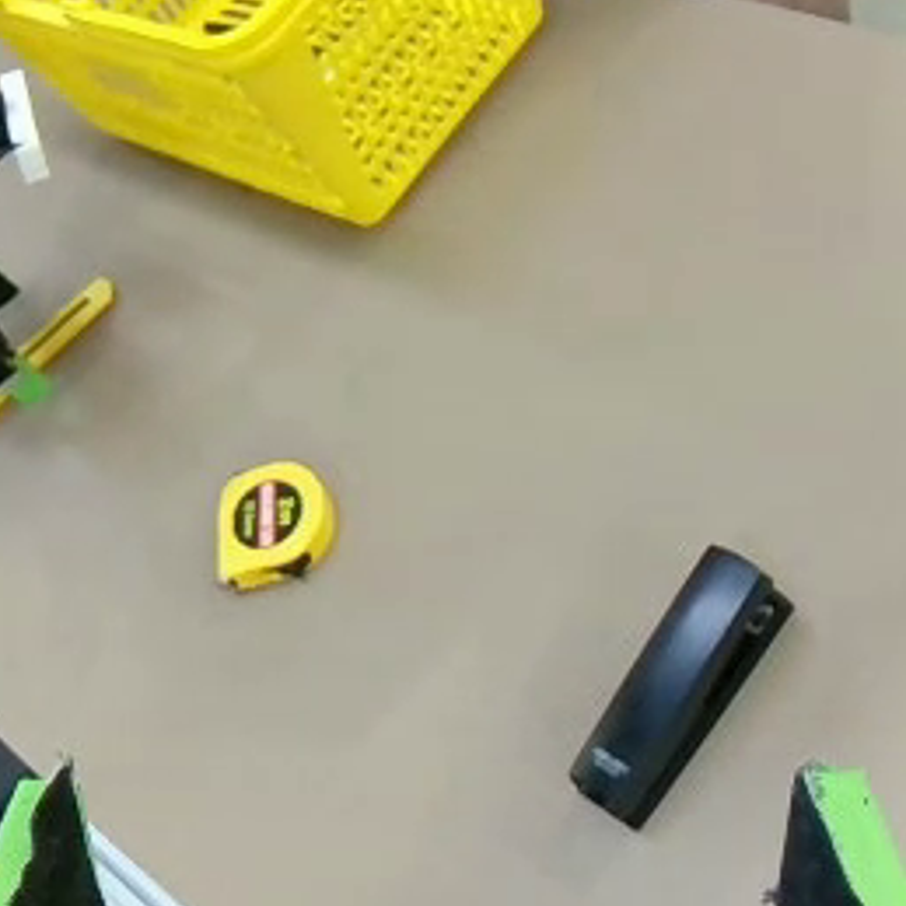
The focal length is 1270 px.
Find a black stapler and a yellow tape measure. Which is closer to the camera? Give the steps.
Black stapler: at (729, 610), depth ~ 48.9 cm
Yellow tape measure: at (278, 522), depth ~ 62.9 cm
Depths: 48.9 < 62.9
Closer: black stapler
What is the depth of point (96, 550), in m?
0.687
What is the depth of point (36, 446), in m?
0.745
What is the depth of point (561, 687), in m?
0.552
